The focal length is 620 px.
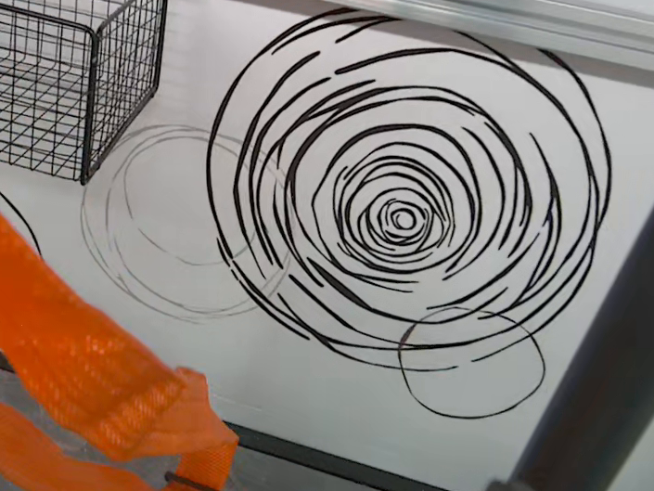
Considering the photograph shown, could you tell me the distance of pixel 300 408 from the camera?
653mm

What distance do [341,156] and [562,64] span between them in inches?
6.75

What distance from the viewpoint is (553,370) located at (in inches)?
24.10

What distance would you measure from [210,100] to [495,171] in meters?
0.235

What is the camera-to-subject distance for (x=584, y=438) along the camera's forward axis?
0.205 meters

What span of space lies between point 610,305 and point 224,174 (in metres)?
0.393

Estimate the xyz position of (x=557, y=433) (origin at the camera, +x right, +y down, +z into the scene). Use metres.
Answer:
(0.065, 0.050, 0.211)

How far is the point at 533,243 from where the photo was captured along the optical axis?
1.818 feet

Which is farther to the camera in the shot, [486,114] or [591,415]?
[486,114]

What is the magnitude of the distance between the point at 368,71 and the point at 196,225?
0.668 ft

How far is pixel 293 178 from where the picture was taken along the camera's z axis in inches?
21.16

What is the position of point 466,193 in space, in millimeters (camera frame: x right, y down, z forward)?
(107, -43, 536)

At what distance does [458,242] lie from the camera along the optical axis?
0.559 meters

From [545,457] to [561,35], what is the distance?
0.317m

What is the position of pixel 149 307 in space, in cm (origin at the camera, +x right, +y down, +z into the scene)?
(-18.0, 5.6, 61.1)

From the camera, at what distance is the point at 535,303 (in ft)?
1.905

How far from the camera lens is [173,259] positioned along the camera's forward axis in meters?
0.584

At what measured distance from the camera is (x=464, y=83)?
19.30 inches

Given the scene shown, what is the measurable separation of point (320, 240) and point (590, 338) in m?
0.378
